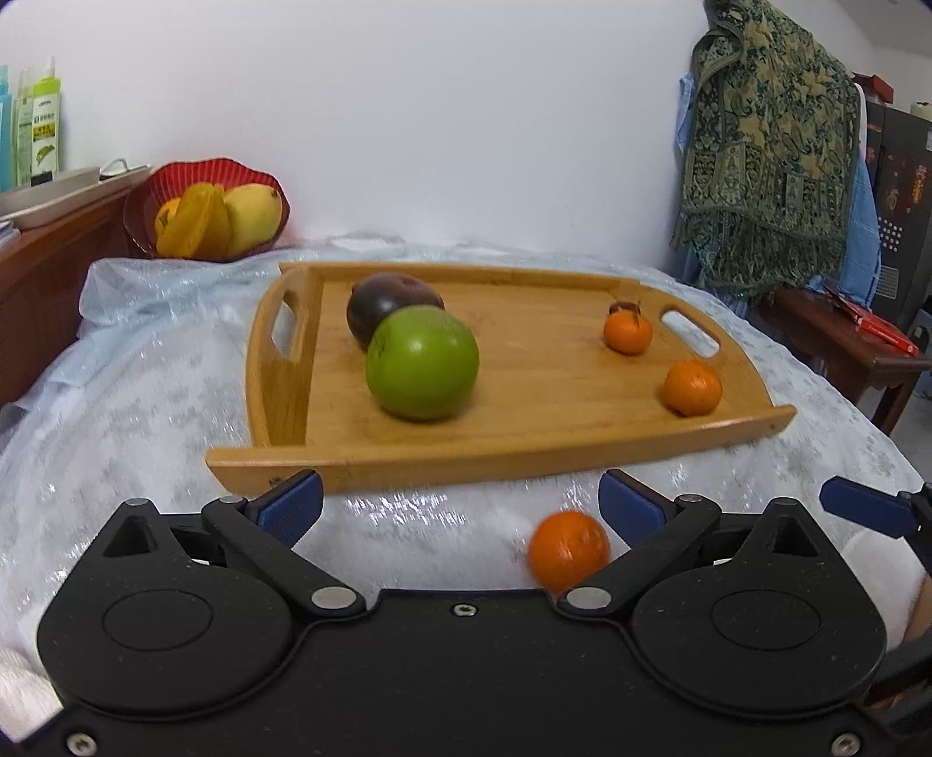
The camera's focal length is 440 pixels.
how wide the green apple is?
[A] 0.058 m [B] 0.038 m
A
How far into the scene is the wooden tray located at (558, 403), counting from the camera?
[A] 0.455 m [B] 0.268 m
B
